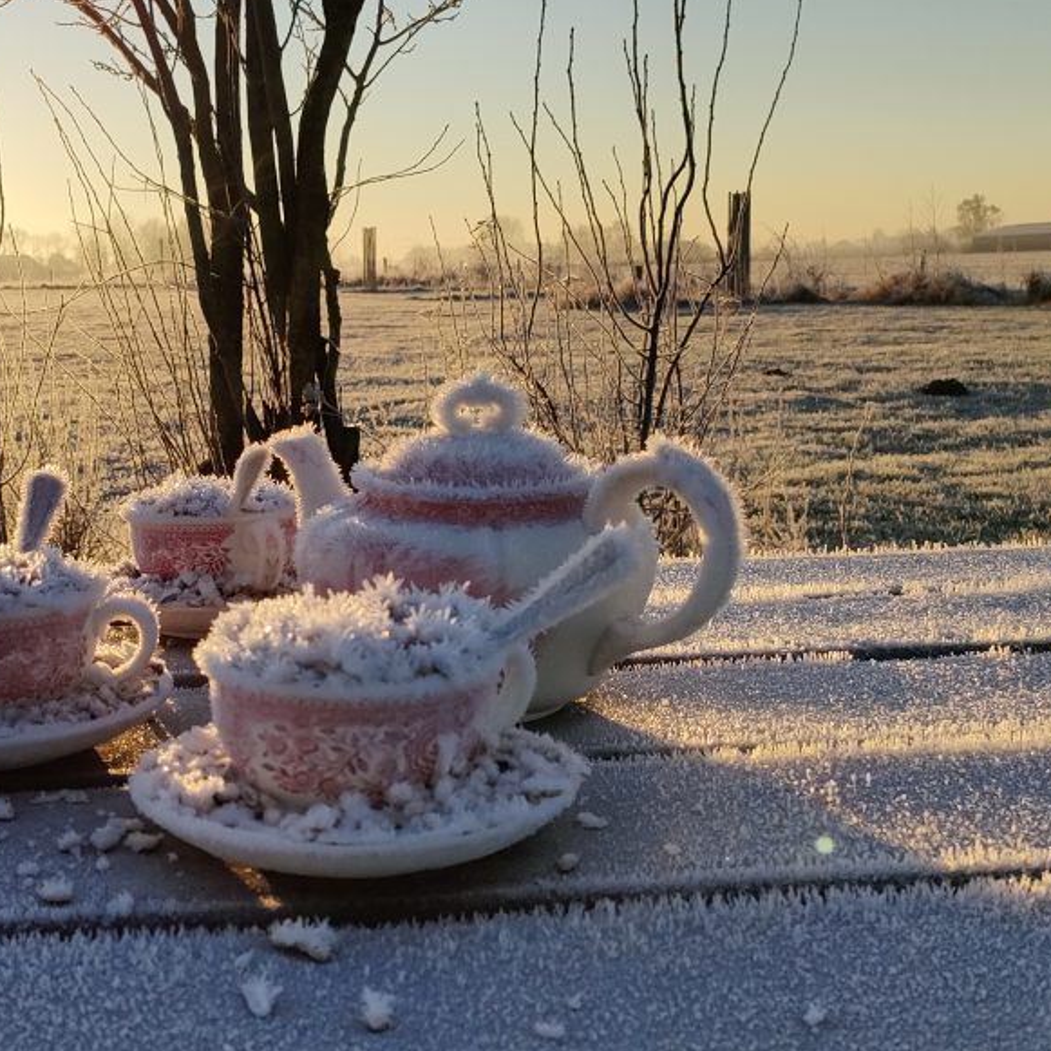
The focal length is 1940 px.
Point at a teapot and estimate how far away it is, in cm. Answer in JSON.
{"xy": [509, 525], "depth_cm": 80.7}
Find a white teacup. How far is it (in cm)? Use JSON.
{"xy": [360, 690], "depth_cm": 64.6}
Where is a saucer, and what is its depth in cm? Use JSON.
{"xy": [357, 822], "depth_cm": 65.3}
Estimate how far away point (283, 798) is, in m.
0.67
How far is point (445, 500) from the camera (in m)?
0.81
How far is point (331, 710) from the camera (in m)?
0.65
